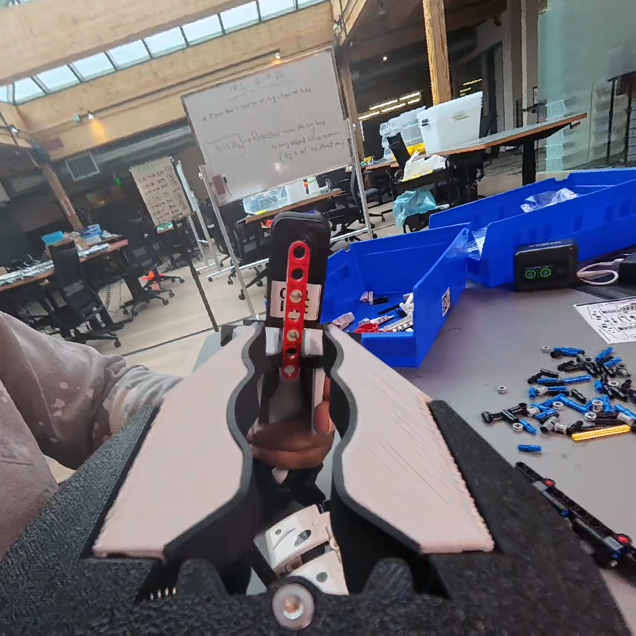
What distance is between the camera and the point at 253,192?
247.5 centimetres

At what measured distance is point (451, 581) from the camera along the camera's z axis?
0.055 m

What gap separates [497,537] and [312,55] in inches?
106.88

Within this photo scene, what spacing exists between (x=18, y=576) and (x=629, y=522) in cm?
30.5

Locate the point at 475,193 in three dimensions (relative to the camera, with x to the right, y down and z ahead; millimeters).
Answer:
(1506, -1147, 3896)

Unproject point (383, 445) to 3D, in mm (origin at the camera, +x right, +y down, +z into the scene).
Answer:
(14, 29, 81)

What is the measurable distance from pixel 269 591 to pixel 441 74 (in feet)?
19.590

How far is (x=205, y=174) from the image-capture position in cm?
238.7

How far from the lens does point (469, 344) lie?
1.560 ft

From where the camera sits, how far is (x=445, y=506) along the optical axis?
6.7cm

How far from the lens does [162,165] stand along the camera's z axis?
87.67 inches

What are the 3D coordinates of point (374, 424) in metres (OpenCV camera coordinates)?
(0.013, 0.026, 0.087)

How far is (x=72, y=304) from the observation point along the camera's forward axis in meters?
3.176

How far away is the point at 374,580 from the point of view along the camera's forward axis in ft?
0.176

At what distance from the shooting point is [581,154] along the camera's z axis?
210.51 inches

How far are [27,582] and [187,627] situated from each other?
0.093ft
